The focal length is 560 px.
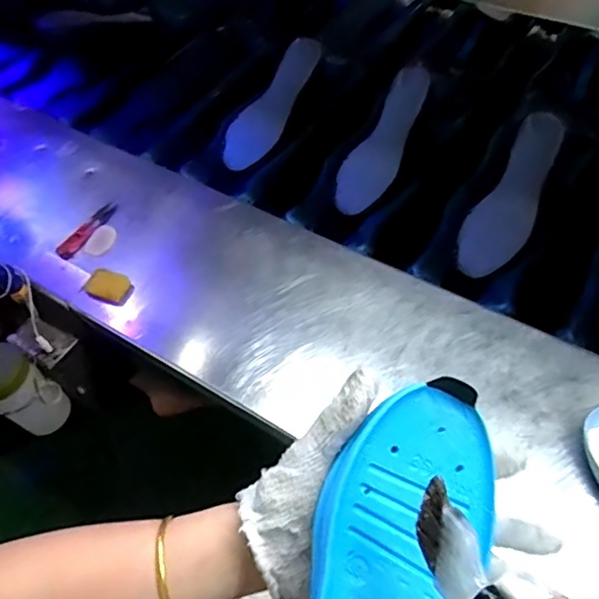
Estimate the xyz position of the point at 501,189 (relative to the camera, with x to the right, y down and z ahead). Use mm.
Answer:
(255, -139, 713)

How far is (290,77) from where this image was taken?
0.87 metres

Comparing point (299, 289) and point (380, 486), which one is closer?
point (380, 486)

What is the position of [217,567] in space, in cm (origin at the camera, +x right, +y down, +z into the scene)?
(-4.8, 15.8, 33.1)

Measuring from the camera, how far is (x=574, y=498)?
510 mm

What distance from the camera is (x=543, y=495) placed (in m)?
0.52

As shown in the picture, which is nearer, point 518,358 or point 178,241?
point 518,358

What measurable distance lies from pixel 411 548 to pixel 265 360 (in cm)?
33.0

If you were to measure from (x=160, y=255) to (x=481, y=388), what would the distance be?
1.484 ft

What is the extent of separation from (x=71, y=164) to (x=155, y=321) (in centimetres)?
29.1

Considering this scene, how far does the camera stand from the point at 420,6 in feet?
3.61

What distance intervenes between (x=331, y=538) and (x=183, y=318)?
50.4 centimetres

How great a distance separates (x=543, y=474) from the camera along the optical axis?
0.53 m

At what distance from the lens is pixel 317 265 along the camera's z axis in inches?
26.75

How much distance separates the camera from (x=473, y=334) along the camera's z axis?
0.61 meters

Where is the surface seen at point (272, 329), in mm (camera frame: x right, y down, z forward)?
(-30, 34, 637)

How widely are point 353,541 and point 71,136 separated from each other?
80.9 centimetres

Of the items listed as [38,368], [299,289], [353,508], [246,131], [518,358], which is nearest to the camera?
[353,508]

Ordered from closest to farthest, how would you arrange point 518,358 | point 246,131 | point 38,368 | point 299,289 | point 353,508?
point 353,508, point 518,358, point 299,289, point 38,368, point 246,131

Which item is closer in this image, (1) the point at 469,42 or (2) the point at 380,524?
(2) the point at 380,524

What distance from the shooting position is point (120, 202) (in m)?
0.78

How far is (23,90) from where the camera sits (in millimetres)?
1064

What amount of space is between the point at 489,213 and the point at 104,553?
0.58 m
